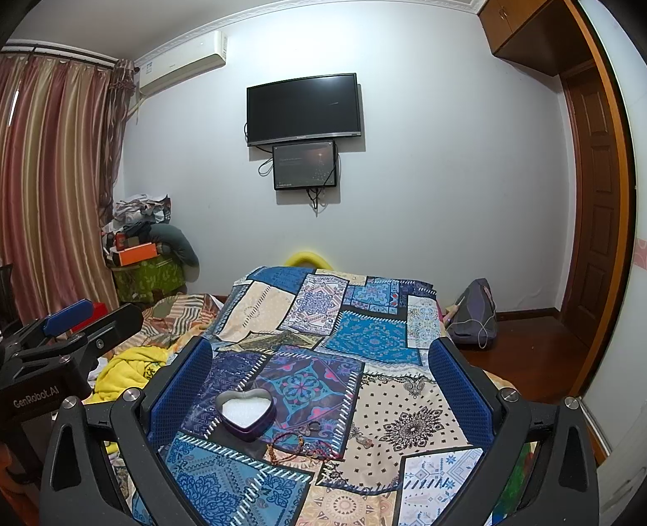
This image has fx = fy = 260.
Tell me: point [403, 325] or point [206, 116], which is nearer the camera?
point [403, 325]
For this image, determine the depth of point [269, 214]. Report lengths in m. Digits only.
1.7
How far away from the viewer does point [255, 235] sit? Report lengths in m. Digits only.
1.7
